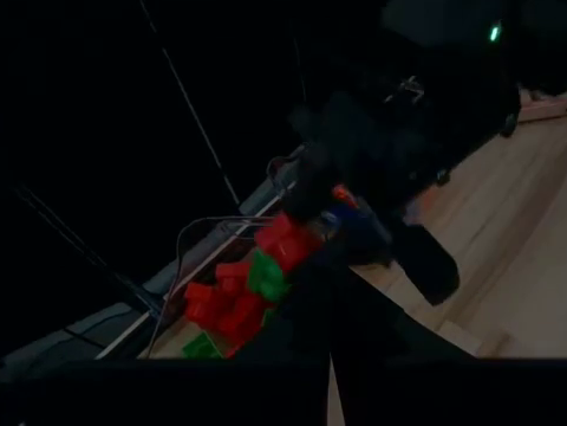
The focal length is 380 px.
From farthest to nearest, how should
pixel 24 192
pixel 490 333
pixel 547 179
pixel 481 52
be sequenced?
pixel 24 192, pixel 547 179, pixel 490 333, pixel 481 52

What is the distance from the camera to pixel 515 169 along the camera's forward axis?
544mm

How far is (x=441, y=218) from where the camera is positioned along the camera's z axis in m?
0.515

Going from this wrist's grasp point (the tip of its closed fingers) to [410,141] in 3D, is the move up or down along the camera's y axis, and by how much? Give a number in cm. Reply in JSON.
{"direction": "up", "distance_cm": 6.3}

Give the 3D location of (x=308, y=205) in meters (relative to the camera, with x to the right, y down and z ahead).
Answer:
(0.020, -0.006, 0.299)

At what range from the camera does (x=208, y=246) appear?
1.708 feet

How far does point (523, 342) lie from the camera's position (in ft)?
1.294

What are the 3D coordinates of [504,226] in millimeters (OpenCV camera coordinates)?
(290, 18, 488)

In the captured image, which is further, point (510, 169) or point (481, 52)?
point (510, 169)

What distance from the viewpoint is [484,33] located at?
0.642ft

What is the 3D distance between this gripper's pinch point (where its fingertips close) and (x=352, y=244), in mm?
162

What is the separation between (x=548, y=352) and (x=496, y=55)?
0.331 m

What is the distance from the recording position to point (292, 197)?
301mm

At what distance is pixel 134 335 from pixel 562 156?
2.100 feet

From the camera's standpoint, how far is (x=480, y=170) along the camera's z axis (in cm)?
55.4

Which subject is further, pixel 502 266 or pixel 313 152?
pixel 502 266

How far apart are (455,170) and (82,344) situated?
4.986ft

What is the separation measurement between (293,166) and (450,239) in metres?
0.240

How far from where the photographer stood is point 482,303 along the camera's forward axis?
1.408 feet

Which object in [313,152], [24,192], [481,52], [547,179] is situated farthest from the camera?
[24,192]

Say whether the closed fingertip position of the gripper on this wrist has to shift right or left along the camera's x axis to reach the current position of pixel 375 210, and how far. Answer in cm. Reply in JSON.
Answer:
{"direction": "right", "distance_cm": 4.8}

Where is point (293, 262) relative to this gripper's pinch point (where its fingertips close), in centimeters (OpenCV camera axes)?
(-0.5, 1.8, 19.1)

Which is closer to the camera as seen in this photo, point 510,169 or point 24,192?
point 510,169

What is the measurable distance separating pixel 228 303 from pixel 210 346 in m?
0.053

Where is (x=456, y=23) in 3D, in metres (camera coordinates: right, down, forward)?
(0.090, -0.098, 0.195)

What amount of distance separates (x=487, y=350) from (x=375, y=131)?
304 mm

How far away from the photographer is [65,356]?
58.25 inches
